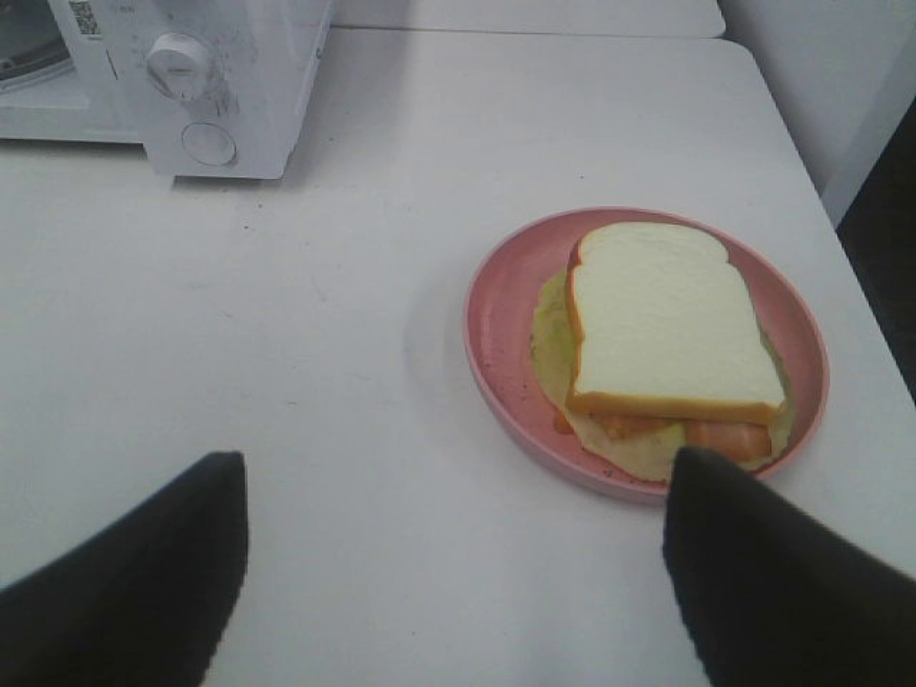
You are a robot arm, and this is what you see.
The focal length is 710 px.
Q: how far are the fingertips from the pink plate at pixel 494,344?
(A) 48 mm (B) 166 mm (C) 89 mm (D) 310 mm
(D)
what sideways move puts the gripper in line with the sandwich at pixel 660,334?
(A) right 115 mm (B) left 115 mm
(A)
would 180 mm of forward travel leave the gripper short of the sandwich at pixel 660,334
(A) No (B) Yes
(B)
